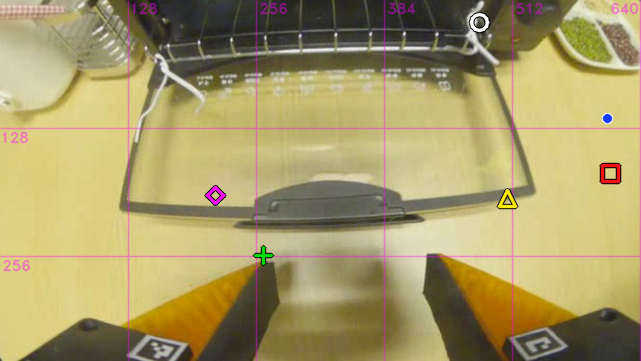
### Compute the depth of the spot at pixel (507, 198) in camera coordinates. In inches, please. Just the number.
8.5

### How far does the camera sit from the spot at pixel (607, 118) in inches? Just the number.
9.4

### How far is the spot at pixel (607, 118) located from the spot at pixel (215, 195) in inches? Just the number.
14.8

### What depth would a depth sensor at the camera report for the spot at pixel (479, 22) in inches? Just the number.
7.8

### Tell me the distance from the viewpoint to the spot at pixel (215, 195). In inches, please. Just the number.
9.4

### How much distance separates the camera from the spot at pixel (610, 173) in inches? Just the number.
8.8

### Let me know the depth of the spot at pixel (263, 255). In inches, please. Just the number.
9.0

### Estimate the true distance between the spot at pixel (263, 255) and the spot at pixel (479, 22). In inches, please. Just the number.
9.8

